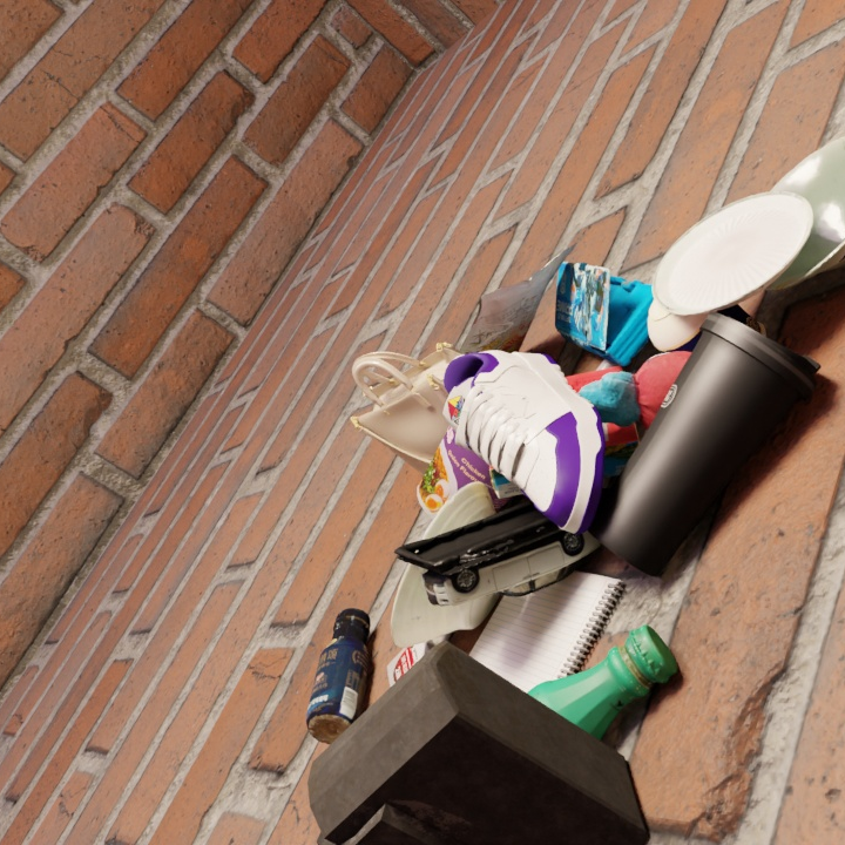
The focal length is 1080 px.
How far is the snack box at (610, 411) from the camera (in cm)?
107.0
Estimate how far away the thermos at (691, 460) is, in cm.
89.1
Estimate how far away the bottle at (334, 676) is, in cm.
117.1
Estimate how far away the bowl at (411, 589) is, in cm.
104.4
